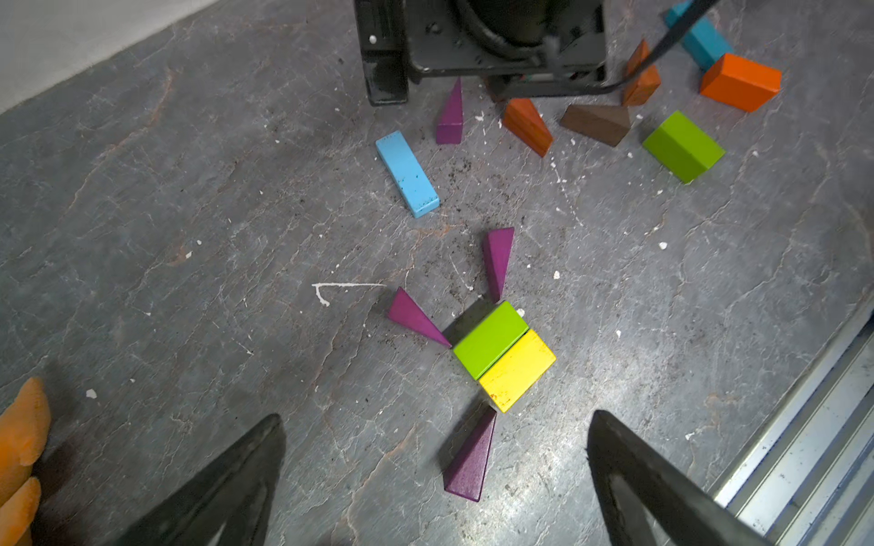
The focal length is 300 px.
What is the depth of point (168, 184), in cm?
31.0
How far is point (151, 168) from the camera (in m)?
0.315
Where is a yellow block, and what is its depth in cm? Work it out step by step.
Position in the image: (529, 357)
Edge pixels: (490, 397), (544, 343)
Span in the image = sqrt((544 - 490)**2 + (397 - 343)**2) = 76 px
Actual span ~ 5.8 cm
Depth = focal length * actual span / span in the image = 300 * 5.8 / 76 = 22.9 cm
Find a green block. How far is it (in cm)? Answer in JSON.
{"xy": [678, 143], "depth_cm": 29.6}
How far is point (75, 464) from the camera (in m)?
0.244
